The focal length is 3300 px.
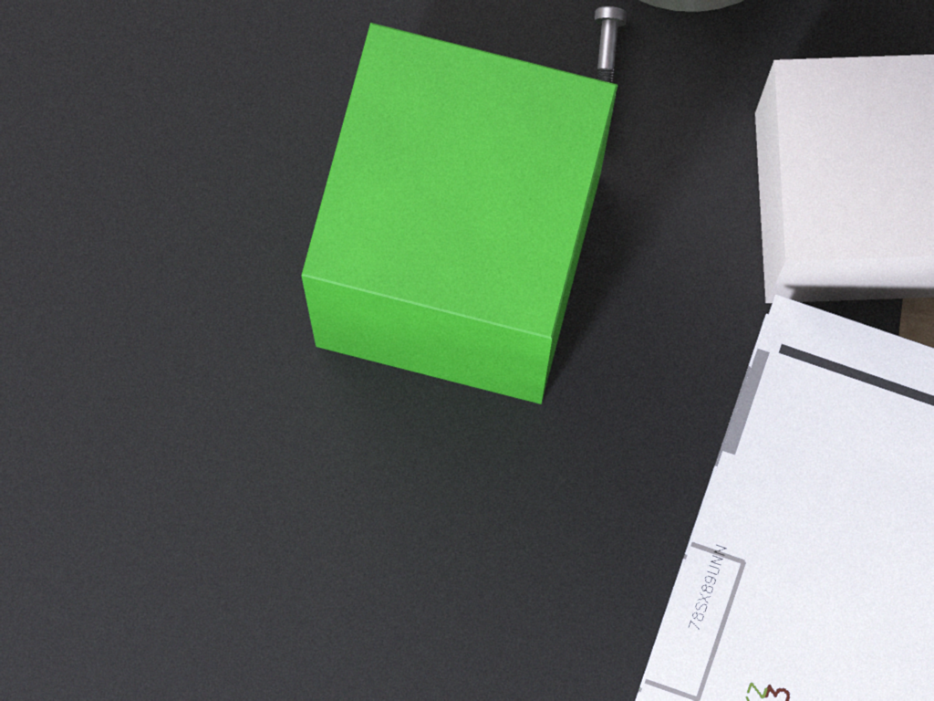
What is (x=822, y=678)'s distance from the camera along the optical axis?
0.75 meters

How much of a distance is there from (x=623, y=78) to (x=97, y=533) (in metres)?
0.17

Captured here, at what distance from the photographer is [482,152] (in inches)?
27.95

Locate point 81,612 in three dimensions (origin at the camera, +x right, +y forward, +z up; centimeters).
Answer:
(-9.0, 77.3, -6.1)

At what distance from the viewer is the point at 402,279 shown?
0.70 metres

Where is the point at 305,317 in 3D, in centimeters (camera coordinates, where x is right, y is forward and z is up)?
(-3.9, 78.6, 0.8)

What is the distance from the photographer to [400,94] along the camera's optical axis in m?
0.71

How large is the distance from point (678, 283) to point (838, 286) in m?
0.04

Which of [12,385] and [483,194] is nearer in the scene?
[483,194]

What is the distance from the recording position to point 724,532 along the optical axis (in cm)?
75.3

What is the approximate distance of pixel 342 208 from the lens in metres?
0.71

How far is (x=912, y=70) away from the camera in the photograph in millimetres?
750

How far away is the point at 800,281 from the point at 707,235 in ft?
0.12

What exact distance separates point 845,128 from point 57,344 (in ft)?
0.63

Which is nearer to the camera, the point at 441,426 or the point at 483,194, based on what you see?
the point at 483,194

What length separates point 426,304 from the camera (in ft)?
2.31

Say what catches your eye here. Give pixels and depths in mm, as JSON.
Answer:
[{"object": "block", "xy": [456, 212], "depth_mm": 708}]

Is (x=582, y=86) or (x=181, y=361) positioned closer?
(x=582, y=86)
